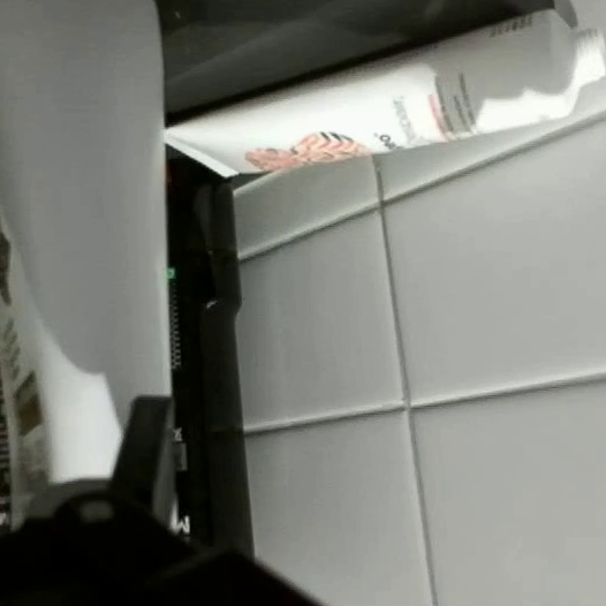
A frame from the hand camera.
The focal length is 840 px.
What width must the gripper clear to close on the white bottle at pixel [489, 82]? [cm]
2.6
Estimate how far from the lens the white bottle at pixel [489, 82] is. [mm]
230
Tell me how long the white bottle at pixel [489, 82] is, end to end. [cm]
13.0
